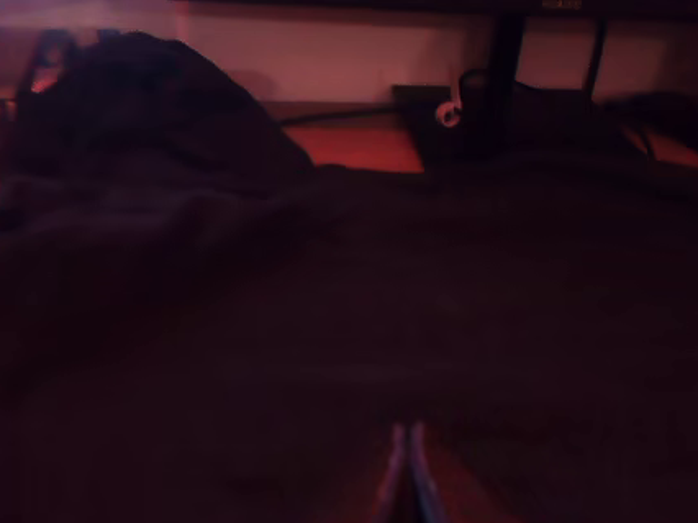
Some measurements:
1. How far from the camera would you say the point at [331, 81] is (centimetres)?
Looks like 63.5 centimetres.
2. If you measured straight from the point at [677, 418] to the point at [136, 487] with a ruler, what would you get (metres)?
Around 0.231 metres, point to point.
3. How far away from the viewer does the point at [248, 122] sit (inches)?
18.9 inches from the camera.
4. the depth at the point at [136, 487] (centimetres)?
I'd estimate 27.1 centimetres.
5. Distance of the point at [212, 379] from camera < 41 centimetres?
Yes.
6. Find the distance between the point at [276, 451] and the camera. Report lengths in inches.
Looks like 11.5 inches.
